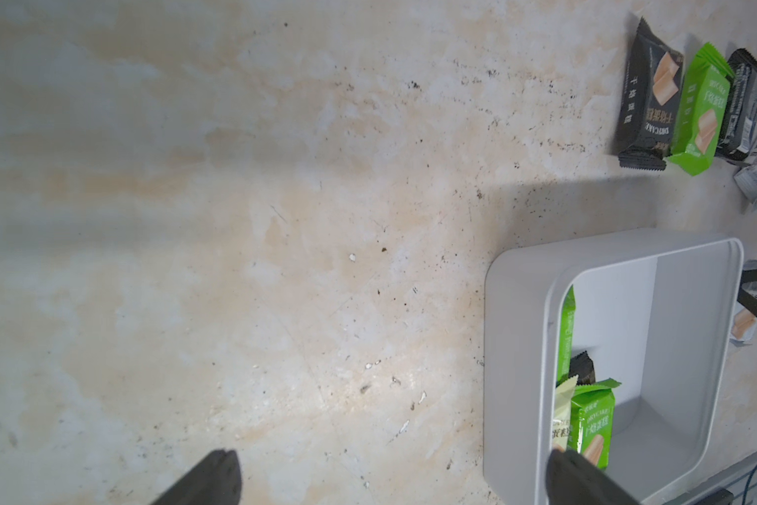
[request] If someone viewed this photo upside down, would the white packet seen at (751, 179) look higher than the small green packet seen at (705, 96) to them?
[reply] Yes
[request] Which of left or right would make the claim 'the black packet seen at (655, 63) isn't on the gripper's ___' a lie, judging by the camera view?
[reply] Right
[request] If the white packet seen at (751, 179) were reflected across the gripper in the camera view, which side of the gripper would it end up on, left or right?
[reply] Left
